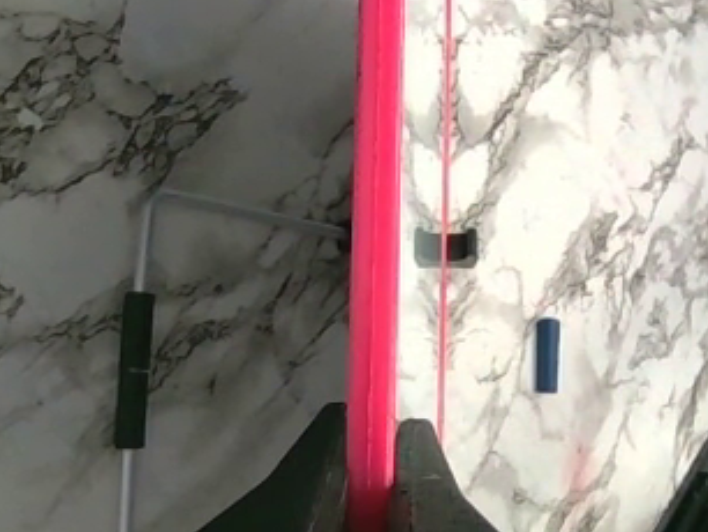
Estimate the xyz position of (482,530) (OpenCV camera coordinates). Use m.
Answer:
(0.013, 0.028, 0.093)

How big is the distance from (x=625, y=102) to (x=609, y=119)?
0.03 metres

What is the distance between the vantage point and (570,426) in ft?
1.73

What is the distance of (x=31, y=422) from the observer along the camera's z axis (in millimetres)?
290

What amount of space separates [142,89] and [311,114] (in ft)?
0.27

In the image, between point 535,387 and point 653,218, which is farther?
point 653,218

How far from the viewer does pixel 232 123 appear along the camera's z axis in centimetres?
35.7

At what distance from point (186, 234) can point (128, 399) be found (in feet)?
0.21

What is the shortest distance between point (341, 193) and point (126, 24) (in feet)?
0.38

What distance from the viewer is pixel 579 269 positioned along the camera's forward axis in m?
0.55

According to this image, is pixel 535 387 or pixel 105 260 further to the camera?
pixel 535 387

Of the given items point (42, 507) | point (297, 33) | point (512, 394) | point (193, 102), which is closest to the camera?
point (42, 507)

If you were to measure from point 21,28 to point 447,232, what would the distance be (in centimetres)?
22.3

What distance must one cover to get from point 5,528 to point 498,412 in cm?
26.8

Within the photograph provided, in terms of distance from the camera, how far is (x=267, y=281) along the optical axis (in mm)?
364

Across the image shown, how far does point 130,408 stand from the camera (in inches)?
12.29

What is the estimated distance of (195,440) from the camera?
33.4 cm

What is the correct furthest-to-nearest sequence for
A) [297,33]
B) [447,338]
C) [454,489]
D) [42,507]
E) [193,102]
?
[447,338]
[297,33]
[193,102]
[42,507]
[454,489]

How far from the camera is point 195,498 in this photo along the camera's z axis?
332 mm

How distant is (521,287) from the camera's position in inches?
19.55

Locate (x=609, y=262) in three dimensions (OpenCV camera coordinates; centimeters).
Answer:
(16.4, -0.2, 57.3)

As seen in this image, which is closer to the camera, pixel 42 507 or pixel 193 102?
pixel 42 507

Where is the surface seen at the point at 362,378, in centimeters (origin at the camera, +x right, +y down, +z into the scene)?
(0.1, 1.4, 11.5)
